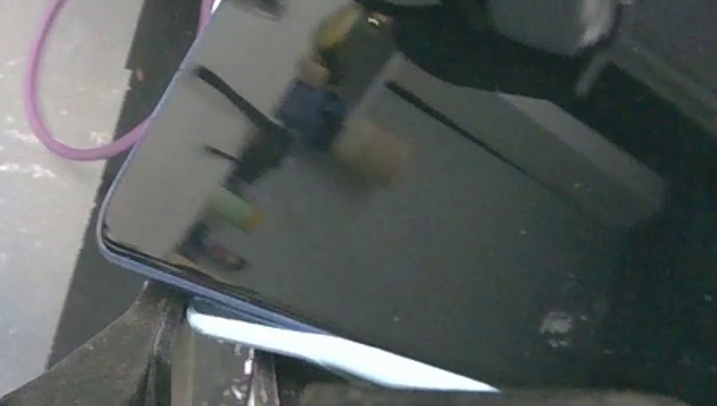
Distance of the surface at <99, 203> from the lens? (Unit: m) That's 0.396 m.
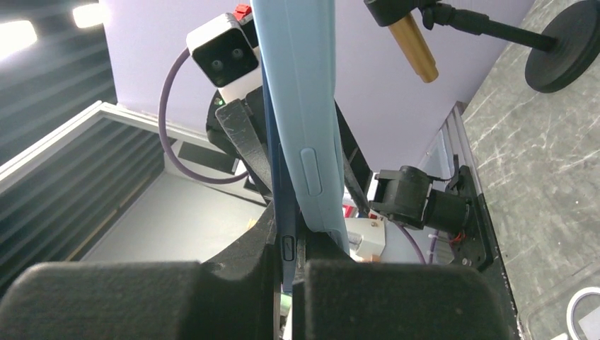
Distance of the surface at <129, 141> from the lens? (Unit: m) That's 3.100 m.
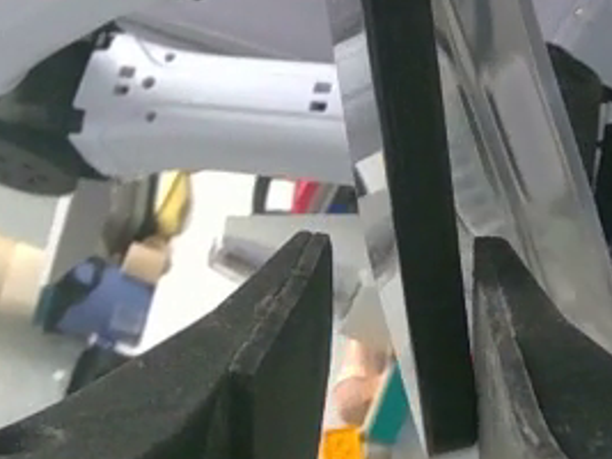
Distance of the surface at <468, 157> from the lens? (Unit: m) That's 0.122 m.
